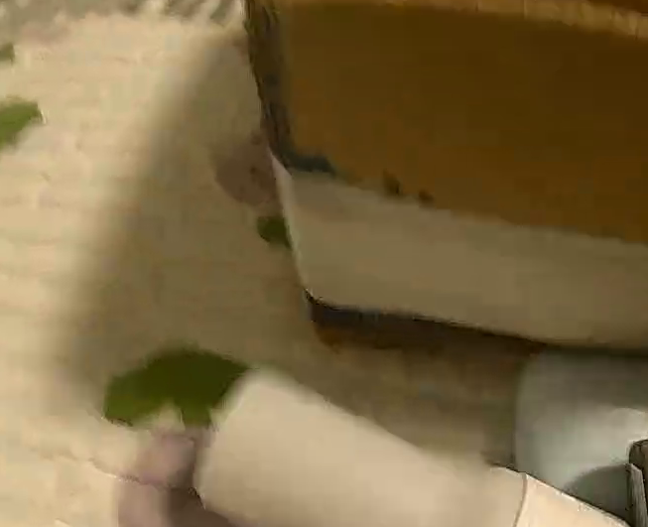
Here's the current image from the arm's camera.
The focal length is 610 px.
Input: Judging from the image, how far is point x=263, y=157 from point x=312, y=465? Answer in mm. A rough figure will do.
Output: 132 millimetres
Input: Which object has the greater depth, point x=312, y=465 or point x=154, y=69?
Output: Point x=154, y=69
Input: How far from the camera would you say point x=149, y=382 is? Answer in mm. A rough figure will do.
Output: 158 millimetres
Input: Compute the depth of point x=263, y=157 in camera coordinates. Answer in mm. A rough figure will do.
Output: 218 millimetres
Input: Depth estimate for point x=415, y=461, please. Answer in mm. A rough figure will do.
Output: 112 millimetres
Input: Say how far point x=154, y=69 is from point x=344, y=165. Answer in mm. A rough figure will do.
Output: 180 millimetres
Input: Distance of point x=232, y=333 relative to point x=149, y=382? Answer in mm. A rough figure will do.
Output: 27 millimetres
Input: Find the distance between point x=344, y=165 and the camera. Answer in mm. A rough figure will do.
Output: 108 millimetres
